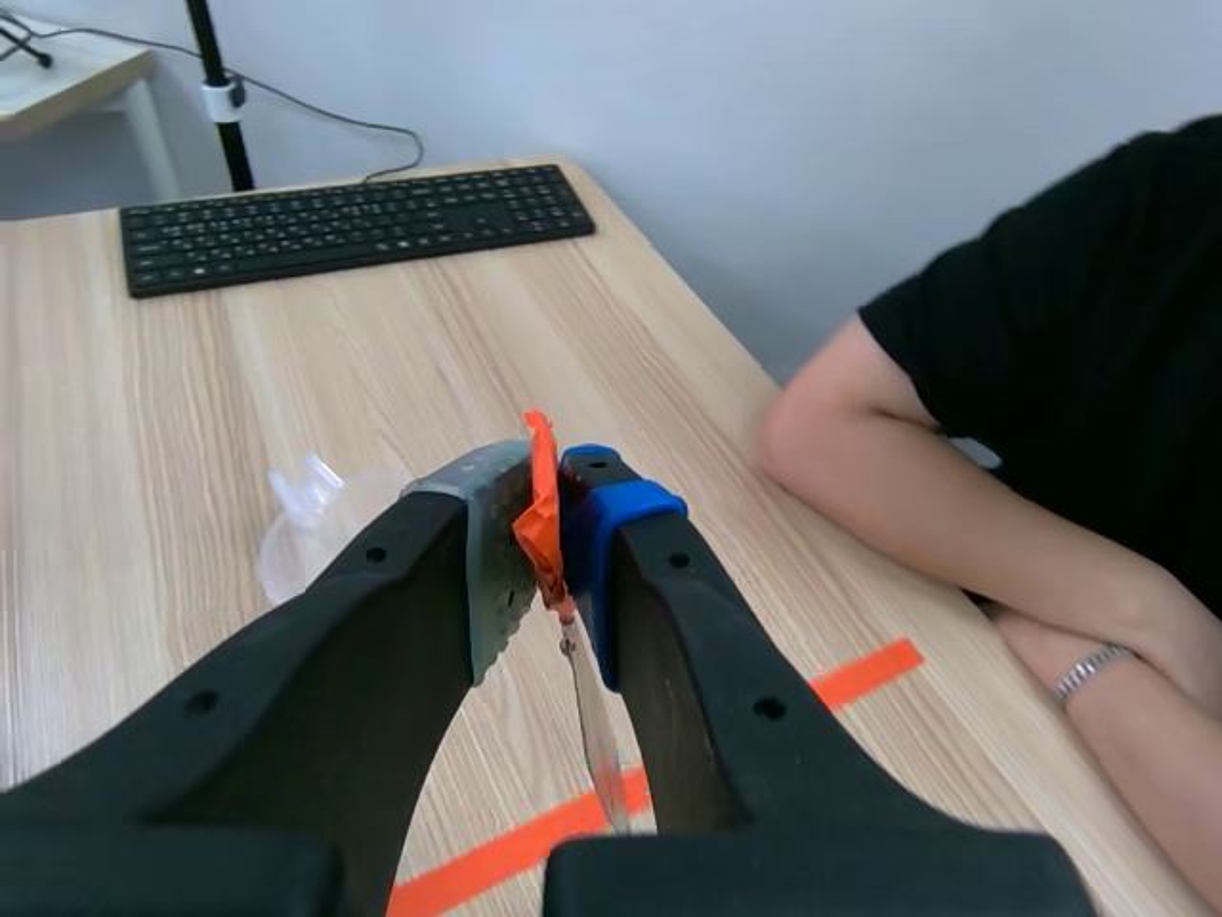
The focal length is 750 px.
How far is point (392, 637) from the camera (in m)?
0.084
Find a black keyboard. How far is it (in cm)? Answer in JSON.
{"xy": [210, 243], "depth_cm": 64.3}
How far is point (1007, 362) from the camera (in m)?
0.464
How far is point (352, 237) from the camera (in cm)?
67.6
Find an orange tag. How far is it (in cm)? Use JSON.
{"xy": [537, 530], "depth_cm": 11.1}
